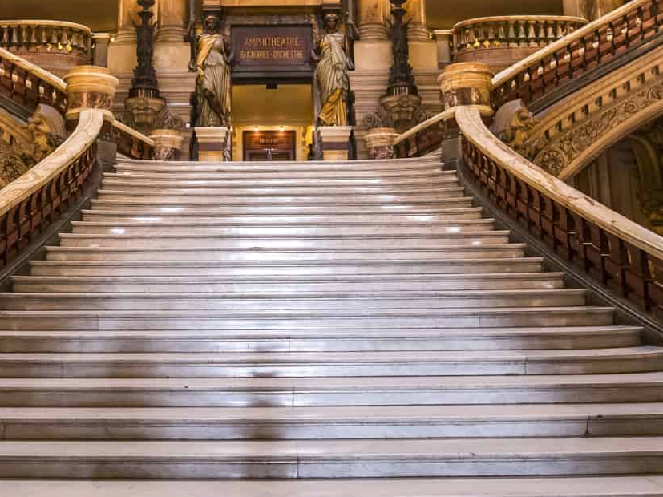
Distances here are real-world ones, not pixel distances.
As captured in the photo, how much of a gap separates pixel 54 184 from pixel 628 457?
233 inches

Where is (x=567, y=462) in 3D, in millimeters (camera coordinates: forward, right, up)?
(4485, 1255, -1125)

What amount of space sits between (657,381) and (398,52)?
28.0 feet

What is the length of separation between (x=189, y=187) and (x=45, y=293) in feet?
10.5

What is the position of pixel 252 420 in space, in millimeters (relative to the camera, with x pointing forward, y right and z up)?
(4750, -478, -996)

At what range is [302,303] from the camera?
6482 millimetres

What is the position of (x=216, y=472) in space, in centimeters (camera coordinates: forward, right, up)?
(433, -63, -118)

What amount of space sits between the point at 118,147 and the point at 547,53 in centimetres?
636

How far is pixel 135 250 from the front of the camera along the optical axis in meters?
7.43

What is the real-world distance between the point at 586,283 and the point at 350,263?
202cm

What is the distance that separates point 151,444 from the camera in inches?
180

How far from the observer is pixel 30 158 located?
10421 millimetres

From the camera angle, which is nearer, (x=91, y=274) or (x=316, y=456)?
(x=316, y=456)

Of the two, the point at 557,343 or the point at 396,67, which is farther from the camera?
the point at 396,67

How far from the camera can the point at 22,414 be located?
4.71 meters

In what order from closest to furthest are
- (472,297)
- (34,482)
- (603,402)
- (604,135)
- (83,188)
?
(34,482) < (603,402) < (472,297) < (83,188) < (604,135)

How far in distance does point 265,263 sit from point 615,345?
9.80ft

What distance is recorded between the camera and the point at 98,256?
7263mm

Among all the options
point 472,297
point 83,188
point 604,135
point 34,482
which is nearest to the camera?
point 34,482

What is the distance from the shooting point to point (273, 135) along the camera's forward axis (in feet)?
61.7

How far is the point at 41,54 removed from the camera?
581 inches

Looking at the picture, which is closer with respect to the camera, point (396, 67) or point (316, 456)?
point (316, 456)

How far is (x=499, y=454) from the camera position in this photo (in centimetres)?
448
